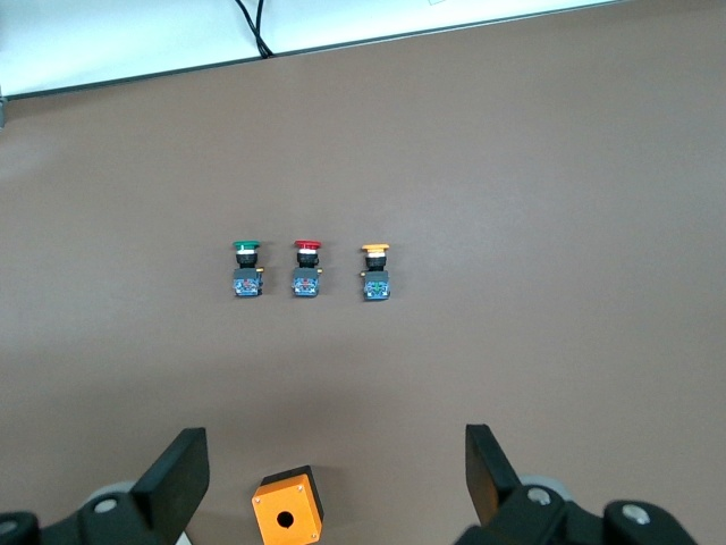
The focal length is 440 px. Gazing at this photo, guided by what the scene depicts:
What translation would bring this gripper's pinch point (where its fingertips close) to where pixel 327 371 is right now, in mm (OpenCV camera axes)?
(-45, 81, 469)

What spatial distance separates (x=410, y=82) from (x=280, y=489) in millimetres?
593

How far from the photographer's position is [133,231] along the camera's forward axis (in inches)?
25.34

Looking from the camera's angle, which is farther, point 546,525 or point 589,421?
point 589,421

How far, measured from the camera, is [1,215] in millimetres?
648

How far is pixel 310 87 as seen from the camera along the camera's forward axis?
2.105ft

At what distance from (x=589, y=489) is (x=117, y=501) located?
68.7 cm

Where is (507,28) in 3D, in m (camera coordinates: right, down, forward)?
(0.207, -0.358, 0.636)

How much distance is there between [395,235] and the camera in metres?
0.63

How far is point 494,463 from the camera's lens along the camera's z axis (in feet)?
0.40

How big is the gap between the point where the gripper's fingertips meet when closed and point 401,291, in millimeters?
474

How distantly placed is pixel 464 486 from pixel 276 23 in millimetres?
724

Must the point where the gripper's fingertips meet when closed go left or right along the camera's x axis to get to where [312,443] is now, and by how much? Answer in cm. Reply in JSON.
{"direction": "left", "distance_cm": 6.6}

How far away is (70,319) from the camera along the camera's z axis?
642mm

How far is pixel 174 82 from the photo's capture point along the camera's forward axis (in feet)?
2.12

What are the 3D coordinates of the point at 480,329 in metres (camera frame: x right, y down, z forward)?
(0.164, 0.079, 0.629)

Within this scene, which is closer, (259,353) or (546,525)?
(546,525)

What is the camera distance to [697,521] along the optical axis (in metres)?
0.61

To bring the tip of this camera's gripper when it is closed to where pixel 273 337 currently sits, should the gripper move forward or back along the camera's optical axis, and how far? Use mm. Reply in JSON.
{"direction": "forward", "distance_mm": 472}

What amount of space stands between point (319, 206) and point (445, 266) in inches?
7.93

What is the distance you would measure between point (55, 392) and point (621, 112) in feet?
3.02

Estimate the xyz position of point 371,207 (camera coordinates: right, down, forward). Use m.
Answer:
(0.008, -0.097, 0.636)

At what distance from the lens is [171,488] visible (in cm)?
12.1

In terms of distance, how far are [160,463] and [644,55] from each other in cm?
78.0
